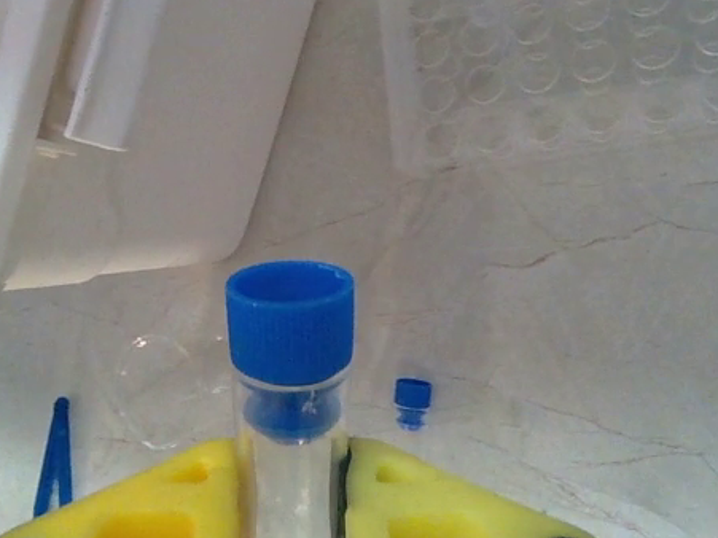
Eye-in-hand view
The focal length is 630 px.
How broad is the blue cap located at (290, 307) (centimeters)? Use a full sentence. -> Side to side, the width of the blue cap located at (290, 307) is about 1.5 centimetres.
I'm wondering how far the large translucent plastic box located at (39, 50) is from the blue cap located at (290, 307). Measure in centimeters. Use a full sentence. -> The real-world distance between the blue cap located at (290, 307) and the large translucent plastic box located at (39, 50) is approximately 12.2 centimetres.
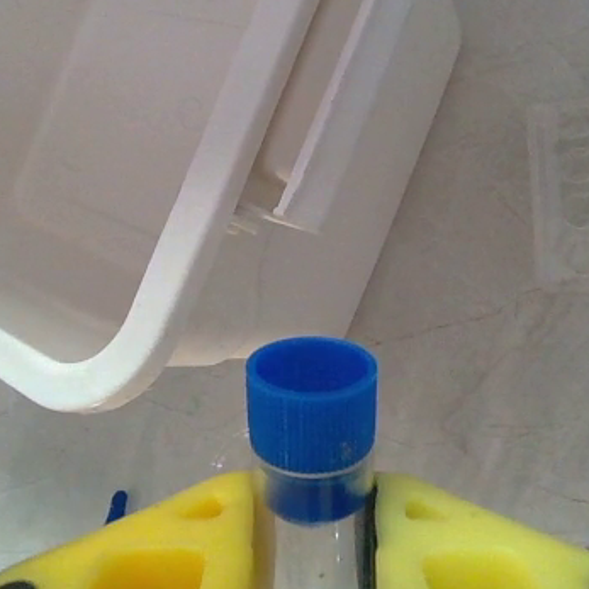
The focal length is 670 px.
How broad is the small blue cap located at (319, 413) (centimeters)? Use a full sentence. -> Side to side, the width of the small blue cap located at (319, 413) is about 1.4 centimetres.
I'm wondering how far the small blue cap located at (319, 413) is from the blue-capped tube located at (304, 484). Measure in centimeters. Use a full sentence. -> The real-world distance between the blue-capped tube located at (304, 484) and the small blue cap located at (319, 413) is approximately 0.9 centimetres.
